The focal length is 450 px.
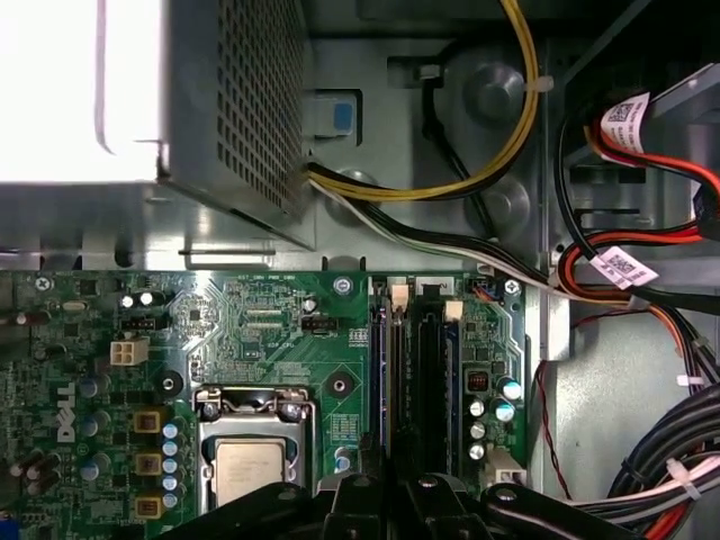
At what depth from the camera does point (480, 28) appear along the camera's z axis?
0.194 meters

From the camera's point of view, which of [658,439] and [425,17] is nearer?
[658,439]

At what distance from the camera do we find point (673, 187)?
19.6cm

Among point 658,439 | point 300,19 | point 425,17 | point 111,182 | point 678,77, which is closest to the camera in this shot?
point 111,182

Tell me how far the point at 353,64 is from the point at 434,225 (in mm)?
84

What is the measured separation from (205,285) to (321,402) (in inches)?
2.83

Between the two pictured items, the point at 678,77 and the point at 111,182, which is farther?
the point at 678,77

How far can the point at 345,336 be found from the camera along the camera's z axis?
7.61 inches

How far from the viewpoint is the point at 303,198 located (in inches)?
6.62

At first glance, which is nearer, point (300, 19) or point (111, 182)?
point (111, 182)

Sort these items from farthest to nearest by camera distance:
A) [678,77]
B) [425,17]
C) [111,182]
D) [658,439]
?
[425,17] → [658,439] → [678,77] → [111,182]

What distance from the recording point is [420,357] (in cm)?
18.4

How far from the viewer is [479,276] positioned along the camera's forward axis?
0.192 meters

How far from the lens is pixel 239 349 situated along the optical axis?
0.637 ft

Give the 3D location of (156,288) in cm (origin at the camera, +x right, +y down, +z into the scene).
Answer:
(-8.9, 0.5, 19.5)

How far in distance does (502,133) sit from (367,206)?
0.244 feet

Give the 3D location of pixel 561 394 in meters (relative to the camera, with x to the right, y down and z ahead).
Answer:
(0.094, 0.055, 0.205)

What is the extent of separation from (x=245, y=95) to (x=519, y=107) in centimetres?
15.3

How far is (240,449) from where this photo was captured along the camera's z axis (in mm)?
188

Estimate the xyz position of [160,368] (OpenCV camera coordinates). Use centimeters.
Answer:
(-8.7, 4.1, 19.5)

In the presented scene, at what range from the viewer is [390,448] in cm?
14.3

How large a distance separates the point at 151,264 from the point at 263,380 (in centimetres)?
7.3

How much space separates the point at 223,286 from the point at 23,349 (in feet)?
0.308
